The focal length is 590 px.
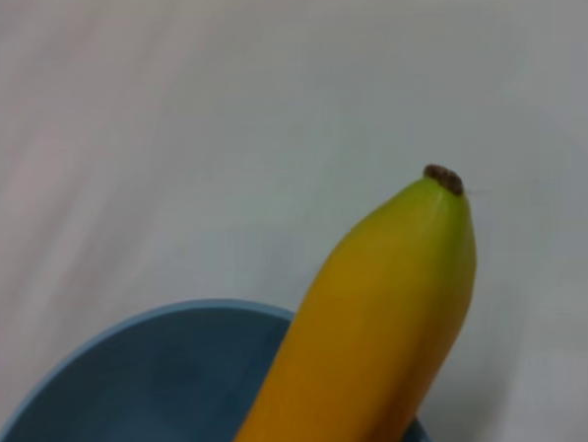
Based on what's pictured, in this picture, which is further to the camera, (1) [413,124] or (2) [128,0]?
(2) [128,0]

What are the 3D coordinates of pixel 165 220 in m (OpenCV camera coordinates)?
(-0.063, 0.000, 0.295)

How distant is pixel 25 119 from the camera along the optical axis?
36.4 cm

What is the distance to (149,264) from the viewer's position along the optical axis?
0.943 feet

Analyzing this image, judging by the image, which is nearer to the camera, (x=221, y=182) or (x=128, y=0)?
(x=221, y=182)

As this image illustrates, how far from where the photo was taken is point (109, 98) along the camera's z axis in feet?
1.14

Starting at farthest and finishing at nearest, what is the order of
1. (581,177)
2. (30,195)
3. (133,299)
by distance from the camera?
(30,195) → (133,299) → (581,177)

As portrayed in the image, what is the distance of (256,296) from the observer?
26.0 cm

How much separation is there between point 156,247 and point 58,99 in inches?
5.28

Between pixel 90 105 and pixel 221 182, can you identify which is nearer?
pixel 221 182

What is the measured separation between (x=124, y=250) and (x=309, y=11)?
6.22 inches

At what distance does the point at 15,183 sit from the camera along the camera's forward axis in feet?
1.13

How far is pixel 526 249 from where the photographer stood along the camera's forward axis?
9.02 inches

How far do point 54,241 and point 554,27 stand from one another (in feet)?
0.86

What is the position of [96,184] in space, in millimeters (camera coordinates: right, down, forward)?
(-106, -19, 321)

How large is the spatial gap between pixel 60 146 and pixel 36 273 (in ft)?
0.26

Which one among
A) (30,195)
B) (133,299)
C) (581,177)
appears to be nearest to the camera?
(581,177)

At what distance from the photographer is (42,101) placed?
1.200 feet

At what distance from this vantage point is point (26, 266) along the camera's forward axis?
31.4 cm

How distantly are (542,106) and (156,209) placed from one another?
0.606 feet

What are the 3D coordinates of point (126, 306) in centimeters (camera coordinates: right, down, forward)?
(-7.9, 4.0, 28.2)

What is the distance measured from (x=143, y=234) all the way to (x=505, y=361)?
176 millimetres

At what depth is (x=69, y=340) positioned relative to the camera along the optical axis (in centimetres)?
28.5
